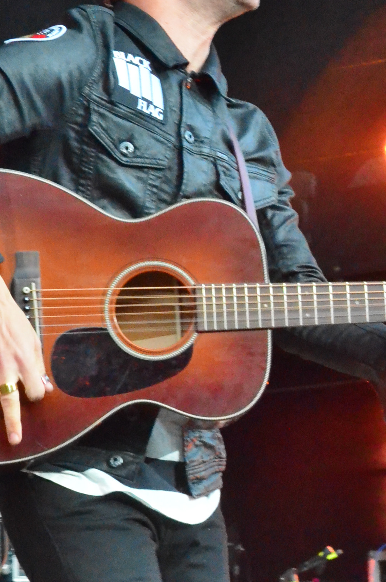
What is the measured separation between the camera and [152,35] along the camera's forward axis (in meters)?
2.44

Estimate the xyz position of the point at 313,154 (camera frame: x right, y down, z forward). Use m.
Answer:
(0.60, -0.68, 8.30)

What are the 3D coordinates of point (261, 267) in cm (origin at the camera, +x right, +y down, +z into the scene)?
(10, -3, 236)

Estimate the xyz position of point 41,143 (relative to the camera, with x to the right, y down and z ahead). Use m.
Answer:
(-0.21, -0.21, 2.35)

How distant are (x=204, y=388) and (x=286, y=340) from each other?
0.30 m

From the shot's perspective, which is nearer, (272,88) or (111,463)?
(111,463)

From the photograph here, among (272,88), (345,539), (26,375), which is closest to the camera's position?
(26,375)

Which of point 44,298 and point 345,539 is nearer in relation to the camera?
point 44,298

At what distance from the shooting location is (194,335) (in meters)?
2.28

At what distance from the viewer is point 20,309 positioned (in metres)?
2.22

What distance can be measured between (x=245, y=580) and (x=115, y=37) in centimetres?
816

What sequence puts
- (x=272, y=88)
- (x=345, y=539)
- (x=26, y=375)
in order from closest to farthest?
(x=26, y=375), (x=272, y=88), (x=345, y=539)

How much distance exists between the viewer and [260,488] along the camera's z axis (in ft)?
34.1

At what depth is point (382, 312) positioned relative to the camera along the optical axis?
2.35 meters

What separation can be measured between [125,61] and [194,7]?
18 centimetres

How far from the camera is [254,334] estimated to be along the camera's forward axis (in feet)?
7.62

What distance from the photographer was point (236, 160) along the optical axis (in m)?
2.50

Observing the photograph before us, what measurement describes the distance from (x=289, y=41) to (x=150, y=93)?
6129 mm

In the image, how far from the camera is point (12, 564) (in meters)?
5.66

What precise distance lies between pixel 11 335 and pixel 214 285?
307mm

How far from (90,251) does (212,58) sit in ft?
1.47

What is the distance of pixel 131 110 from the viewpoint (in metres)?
2.35
